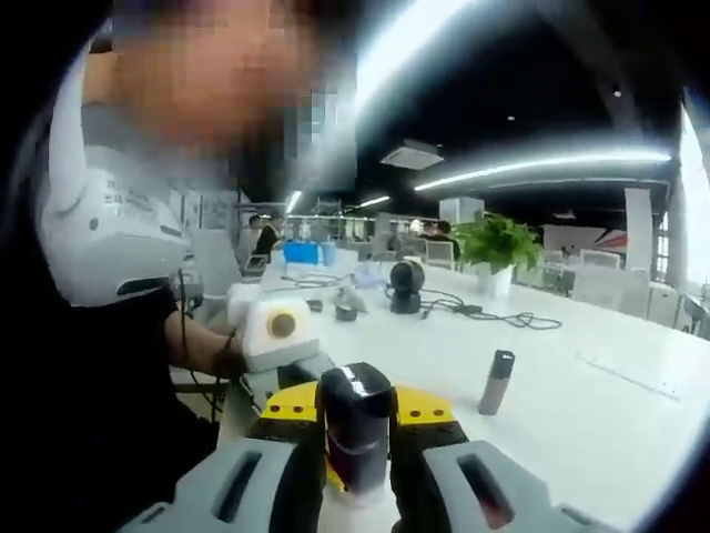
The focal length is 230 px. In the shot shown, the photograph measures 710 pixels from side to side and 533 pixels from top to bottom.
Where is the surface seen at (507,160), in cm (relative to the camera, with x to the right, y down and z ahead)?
(243.8, -196.3, 315.7)

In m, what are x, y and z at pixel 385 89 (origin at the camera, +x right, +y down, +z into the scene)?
(0.229, -2.135, 2.086)

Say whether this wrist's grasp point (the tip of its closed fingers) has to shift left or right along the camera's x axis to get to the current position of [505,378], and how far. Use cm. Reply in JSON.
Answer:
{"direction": "right", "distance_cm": 14.1}

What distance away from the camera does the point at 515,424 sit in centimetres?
18.9

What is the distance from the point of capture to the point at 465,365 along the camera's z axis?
342 millimetres

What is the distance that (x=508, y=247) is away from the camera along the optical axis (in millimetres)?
704

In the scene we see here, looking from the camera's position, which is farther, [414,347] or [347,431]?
[414,347]

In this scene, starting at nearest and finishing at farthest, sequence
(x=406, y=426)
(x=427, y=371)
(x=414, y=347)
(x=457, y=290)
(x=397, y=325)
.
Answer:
(x=406, y=426) → (x=427, y=371) → (x=414, y=347) → (x=397, y=325) → (x=457, y=290)

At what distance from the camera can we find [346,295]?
631 millimetres

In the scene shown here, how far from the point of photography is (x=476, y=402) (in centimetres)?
24.5

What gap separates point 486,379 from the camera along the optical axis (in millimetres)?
296

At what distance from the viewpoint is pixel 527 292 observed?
881 millimetres

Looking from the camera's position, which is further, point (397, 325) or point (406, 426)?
point (397, 325)

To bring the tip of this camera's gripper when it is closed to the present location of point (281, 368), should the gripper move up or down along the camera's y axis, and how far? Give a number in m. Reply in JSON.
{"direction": "down", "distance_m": 0.031}

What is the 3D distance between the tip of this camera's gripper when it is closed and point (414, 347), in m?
0.31

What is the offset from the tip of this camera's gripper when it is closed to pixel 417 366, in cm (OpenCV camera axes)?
(7.1, 9.0, 21.6)

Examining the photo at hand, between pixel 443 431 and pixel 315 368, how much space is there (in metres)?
0.16

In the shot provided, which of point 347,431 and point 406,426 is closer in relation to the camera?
point 406,426

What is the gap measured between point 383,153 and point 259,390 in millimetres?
4291

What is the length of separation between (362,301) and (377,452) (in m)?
0.51

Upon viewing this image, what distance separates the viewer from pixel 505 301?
73.9cm

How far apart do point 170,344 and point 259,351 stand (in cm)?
23.7

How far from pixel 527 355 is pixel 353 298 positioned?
1.439ft

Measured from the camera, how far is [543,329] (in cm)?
46.8

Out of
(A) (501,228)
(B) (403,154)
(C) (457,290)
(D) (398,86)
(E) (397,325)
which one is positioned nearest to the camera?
(E) (397,325)

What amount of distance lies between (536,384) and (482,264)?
62.6cm

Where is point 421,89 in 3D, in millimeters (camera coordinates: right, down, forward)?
(628, -2100, 2001)
